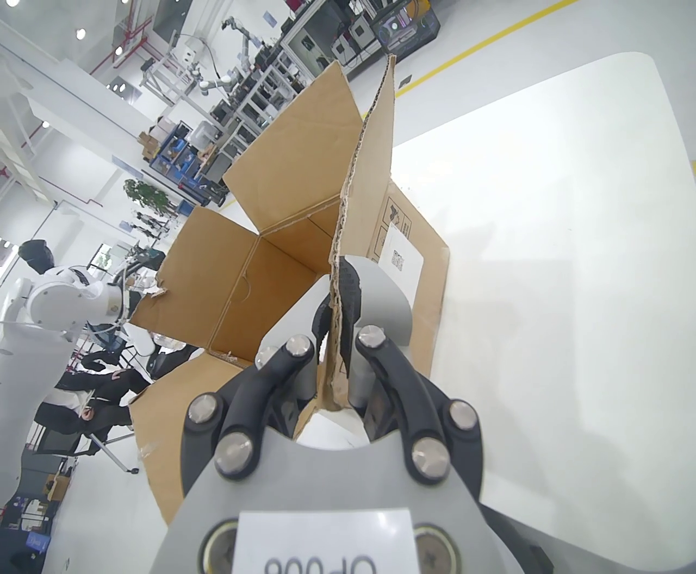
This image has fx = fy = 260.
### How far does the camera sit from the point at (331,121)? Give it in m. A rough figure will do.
approximately 0.28 meters

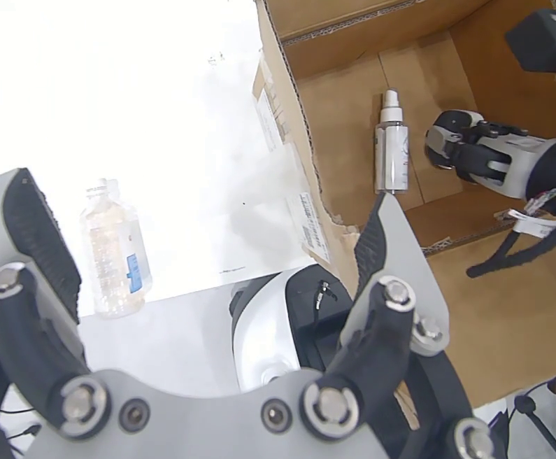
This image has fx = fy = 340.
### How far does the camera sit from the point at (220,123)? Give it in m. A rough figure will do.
approximately 0.45 meters

